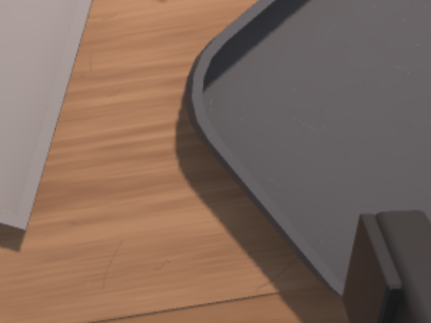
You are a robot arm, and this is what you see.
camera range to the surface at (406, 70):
34 centimetres
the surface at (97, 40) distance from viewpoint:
32 centimetres
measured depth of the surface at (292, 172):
33 centimetres
